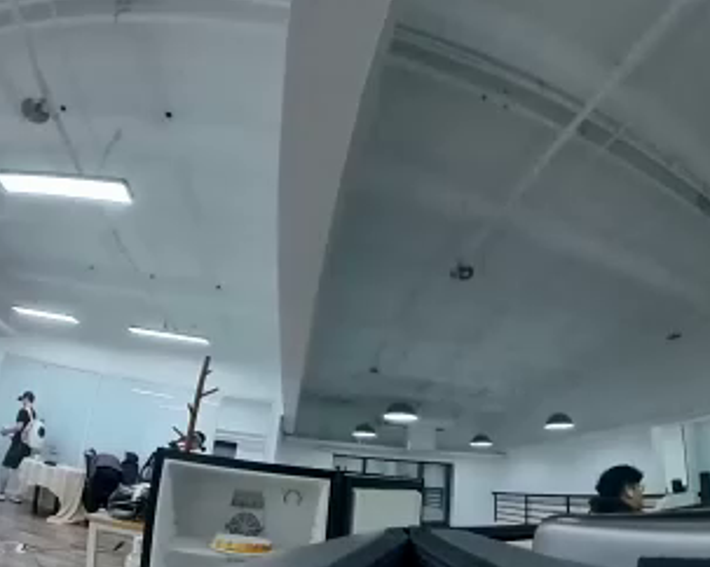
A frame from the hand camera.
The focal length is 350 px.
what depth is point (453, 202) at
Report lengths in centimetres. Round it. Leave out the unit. 296
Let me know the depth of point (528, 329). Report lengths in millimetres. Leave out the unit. 4227
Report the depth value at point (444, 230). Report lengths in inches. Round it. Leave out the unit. 128
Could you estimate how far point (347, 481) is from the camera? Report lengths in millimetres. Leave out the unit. 683
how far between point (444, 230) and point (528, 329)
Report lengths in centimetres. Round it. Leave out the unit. 202
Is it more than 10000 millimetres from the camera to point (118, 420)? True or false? false
